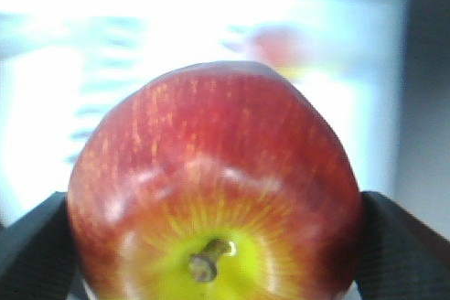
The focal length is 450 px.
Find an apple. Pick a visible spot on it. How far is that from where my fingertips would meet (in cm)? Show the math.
Where the fingertips would meet: at (215, 225), depth ≈ 12.0 cm
Apple: at (215, 208), depth ≈ 10.0 cm
Ahead = object depth - fingertip depth = 10.0 - 12.0 = -2.0 cm
Right of the fingertips ≈ 0.0 cm
Down from the fingertips ≈ -0.9 cm
Total distance = sqrt(ahead^2 + right^2 + down^2) = sqrt((-2.0)^2 + 0.0^2 + (-0.9)^2) = 2.2 cm
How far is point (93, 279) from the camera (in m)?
0.111
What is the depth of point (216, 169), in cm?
9.8
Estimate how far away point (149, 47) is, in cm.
41.1
